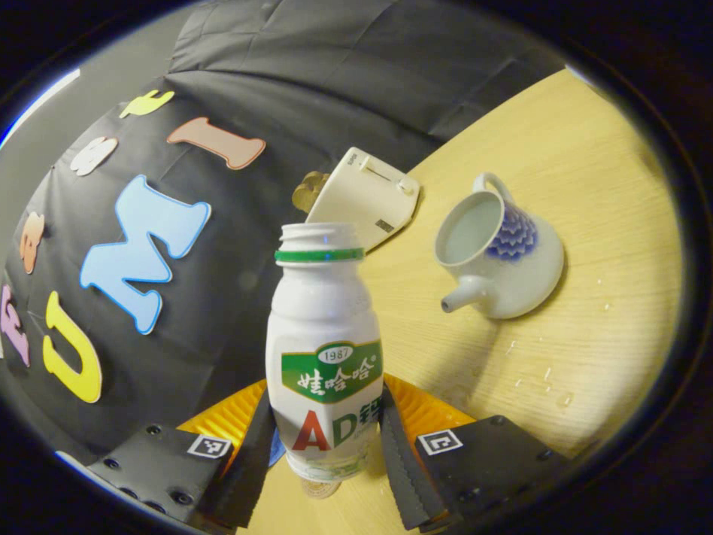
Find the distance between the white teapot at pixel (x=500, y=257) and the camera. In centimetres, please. 10.9cm.
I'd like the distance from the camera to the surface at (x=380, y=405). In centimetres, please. 10.3cm.
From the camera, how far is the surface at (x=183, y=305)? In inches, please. 17.5in.
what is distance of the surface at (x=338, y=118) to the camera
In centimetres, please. 58.4cm.
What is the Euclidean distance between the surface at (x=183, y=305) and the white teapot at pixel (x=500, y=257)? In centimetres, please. 59.1cm.
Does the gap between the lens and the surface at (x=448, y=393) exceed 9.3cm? Yes.
